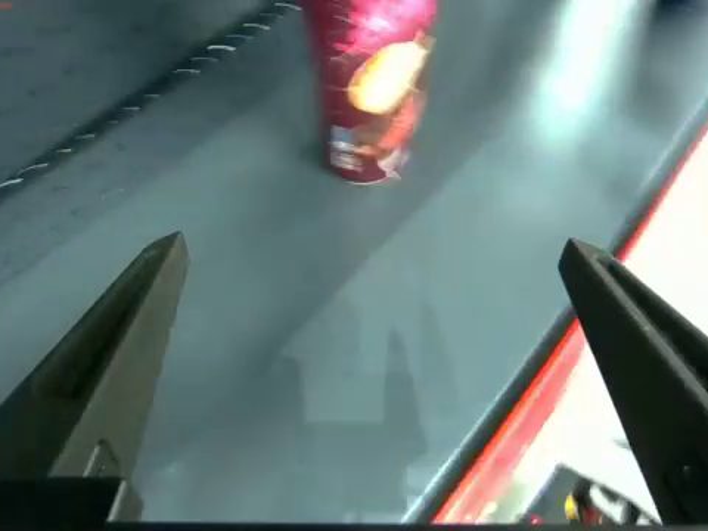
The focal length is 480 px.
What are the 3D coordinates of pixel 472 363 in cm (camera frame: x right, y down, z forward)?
(6.8, 5.6, 27.6)

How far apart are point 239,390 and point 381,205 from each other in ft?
0.497

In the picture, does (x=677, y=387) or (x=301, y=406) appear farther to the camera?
(x=301, y=406)

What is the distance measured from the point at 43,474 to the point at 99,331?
0.100 feet

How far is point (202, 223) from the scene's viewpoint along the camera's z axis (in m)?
0.320

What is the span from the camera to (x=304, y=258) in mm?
308

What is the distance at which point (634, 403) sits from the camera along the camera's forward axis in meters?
0.098

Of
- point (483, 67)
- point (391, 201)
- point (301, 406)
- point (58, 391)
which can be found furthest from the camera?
point (483, 67)

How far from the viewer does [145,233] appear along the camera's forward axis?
315 millimetres

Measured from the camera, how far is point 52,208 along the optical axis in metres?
0.307

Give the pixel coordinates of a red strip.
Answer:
(536, 398)

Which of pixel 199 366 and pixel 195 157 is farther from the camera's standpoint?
pixel 195 157

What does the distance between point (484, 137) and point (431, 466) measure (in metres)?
0.234

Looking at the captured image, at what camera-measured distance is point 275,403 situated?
0.258 metres

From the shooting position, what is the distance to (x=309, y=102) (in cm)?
37.2

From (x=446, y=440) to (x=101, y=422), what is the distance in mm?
220

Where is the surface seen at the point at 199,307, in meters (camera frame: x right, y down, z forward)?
(-0.094, 0.026, 0.292)

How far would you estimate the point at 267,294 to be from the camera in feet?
0.966
